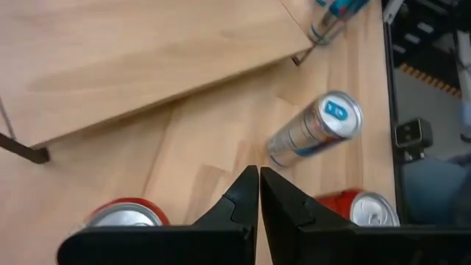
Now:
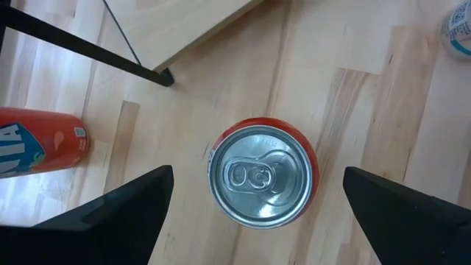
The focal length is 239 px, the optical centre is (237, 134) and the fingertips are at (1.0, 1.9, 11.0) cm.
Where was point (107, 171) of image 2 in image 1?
out of view
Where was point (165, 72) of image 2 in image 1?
[42, 150]
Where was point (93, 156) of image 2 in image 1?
out of view
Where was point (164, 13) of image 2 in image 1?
[57, 100]
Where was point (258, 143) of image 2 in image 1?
[128, 217]
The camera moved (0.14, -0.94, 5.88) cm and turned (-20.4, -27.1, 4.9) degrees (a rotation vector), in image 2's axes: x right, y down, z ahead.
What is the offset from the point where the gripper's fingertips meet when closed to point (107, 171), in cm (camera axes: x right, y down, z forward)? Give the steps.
Match in image 1: out of view, so can't triangulate
Depth ≈ 27.6 cm
Right of the camera ≈ -15.2 cm
Down from the camera ≈ 4.3 cm
From the fingertips = (right, down, depth) − fingertips = (-15.2, 4.3, 27.6) − (1.0, 1.9, 11.0) = (-16.2, 2.4, 16.6) cm
If I closed now, would that point be between the fingertips? no
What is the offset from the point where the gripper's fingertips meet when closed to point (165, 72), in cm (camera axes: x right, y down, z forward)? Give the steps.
Match in image 1: (42, 150)
Lens distortion: small, but the parallax is too slight for a reliable depth
Depth ≈ 25.3 cm
Right of the camera = (x − centre x) × depth ÷ focal length = (165 − 237) × 25.3 ÷ 239 = -7.6 cm
Down from the camera = (y − centre y) × depth ÷ focal length = (72 − 134) × 25.3 ÷ 239 = -6.6 cm
From the fingertips = (right, down, depth) − fingertips = (-7.6, -6.6, 25.3) − (1.0, 1.9, 11.0) = (-8.6, -8.5, 14.3) cm
If I closed now, would that point be between the fingertips? no
